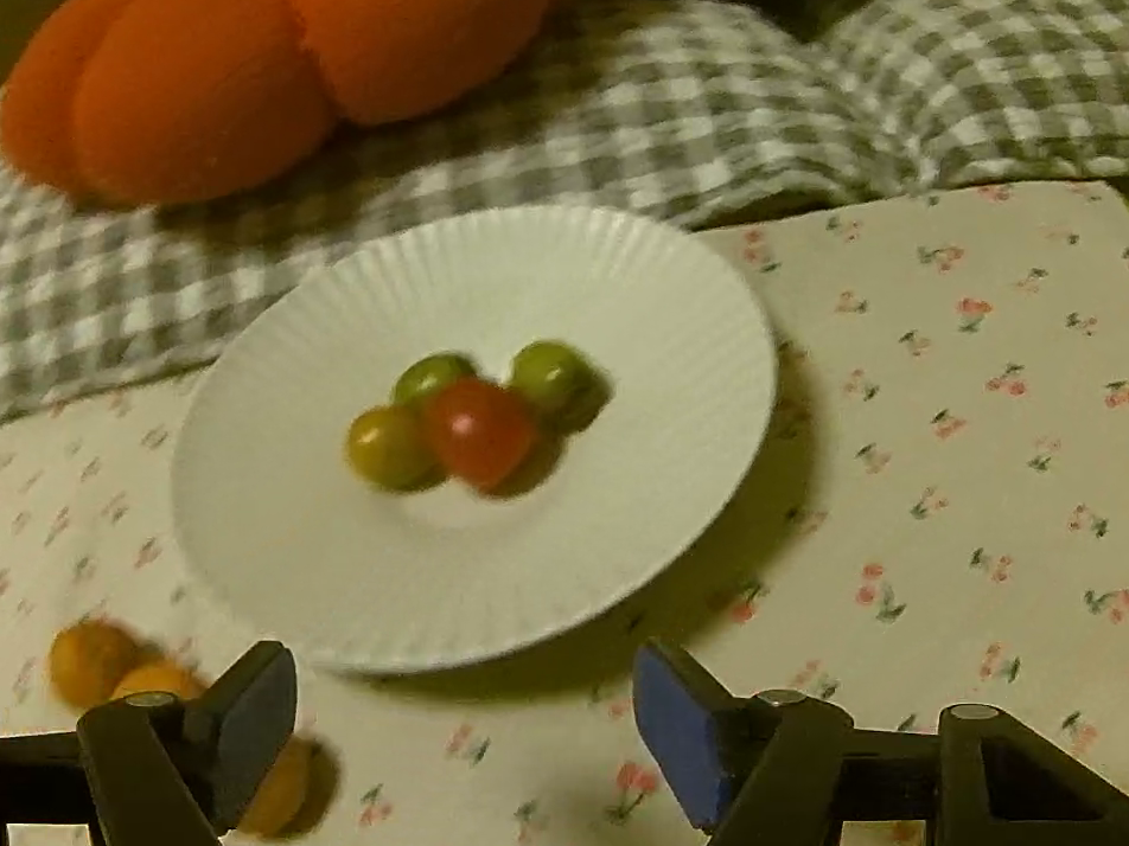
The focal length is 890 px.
Which side of the frame, left or right, is free of the cherry-print cloth at 1028,489?
1) left
2) right
=> 1) left
To put the white ribbed plate at 343,570 at the image centre by turning the camera, should the camera turn left or right?
1) left
2) right
=> 1) left
In normalised coordinates running from -1 at the right edge to +1 at the left edge, is the cherry-print cloth at 1028,489's horizontal coordinate negative or positive?
1) positive
2) negative
=> 2) negative
